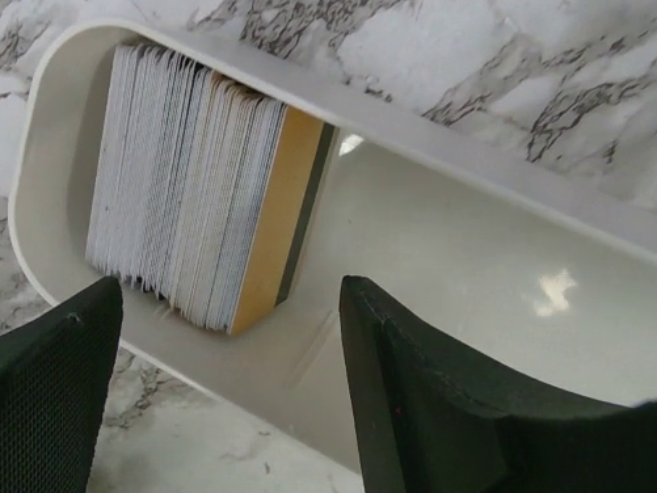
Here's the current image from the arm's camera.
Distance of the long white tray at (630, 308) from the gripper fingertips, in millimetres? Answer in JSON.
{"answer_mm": 155}
